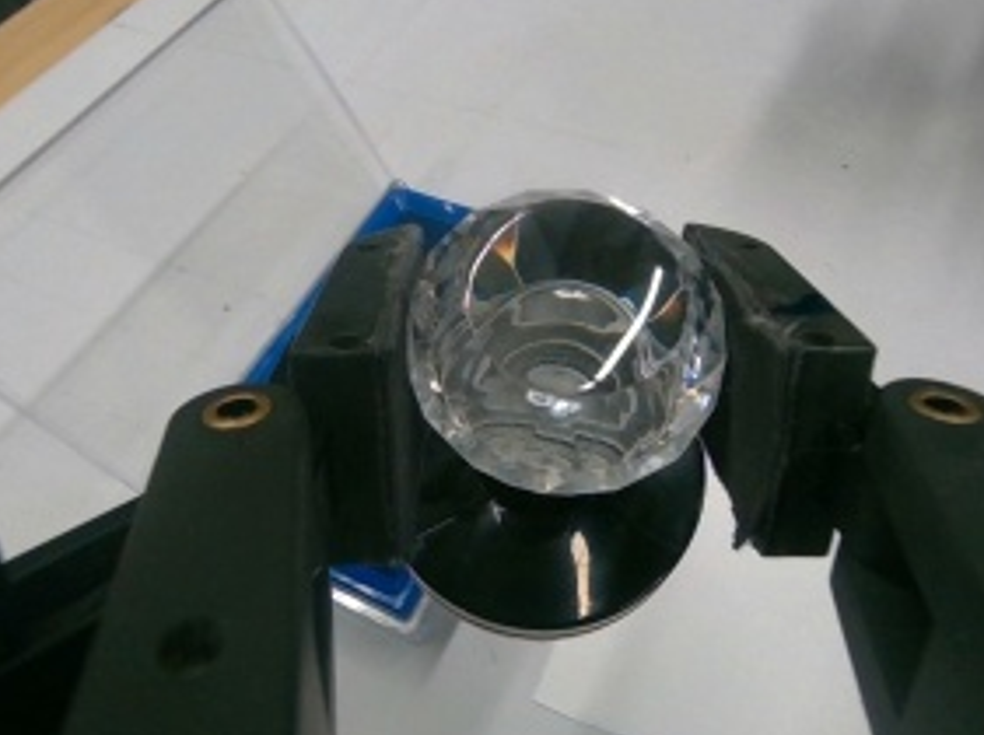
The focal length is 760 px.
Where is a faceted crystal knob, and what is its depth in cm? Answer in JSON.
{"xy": [520, 411], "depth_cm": 9.1}
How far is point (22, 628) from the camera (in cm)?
6.6
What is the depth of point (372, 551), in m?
0.086
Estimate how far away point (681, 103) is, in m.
0.316
